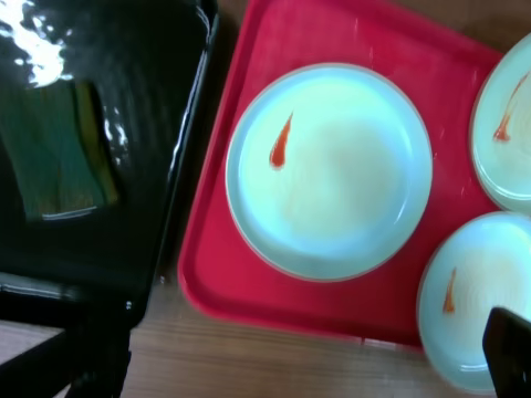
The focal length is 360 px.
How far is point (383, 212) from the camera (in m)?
0.343
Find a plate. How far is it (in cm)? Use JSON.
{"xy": [329, 189], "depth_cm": 32.7}
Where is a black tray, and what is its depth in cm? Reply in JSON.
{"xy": [129, 44], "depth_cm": 27.2}
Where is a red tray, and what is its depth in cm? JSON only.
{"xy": [299, 32], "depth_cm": 30.0}
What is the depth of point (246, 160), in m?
0.306
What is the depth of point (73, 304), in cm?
29.0
